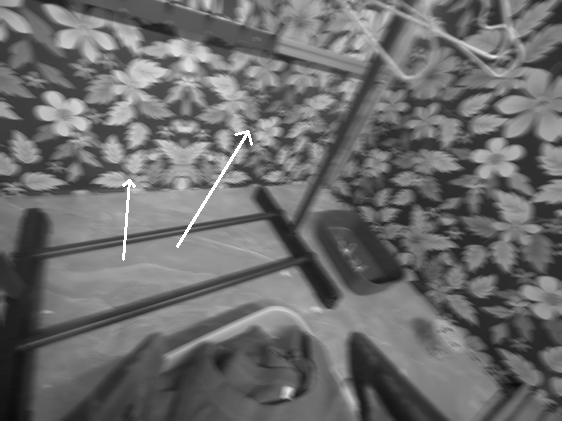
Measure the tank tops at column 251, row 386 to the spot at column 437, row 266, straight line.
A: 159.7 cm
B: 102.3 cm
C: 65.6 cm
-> C
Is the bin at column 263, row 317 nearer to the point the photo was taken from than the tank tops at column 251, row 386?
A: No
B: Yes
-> A
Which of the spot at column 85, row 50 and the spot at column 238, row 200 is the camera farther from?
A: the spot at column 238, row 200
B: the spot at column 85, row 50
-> A
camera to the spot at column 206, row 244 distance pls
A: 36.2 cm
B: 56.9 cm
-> B
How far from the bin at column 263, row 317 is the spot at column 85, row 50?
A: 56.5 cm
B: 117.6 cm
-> A
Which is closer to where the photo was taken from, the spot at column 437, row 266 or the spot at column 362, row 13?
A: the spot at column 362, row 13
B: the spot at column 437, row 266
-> A
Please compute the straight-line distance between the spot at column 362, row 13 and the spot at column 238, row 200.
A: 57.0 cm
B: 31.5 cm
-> A
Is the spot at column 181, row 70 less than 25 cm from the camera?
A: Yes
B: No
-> B
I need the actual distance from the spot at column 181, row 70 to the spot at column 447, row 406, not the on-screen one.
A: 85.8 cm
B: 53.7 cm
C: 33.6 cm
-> A
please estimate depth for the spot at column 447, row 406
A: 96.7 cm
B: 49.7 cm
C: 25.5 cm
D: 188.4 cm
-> B
